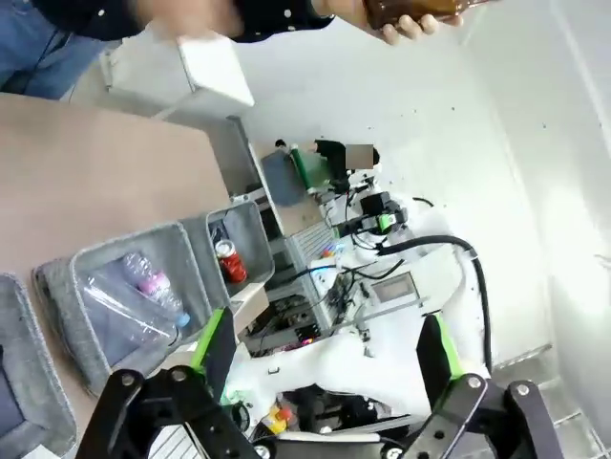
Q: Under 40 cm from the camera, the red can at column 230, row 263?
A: no
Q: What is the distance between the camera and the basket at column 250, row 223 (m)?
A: 0.974 m
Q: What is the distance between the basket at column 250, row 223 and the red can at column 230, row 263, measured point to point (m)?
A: 0.175 m
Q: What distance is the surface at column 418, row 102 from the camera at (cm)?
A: 273.5 cm
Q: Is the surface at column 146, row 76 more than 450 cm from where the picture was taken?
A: no
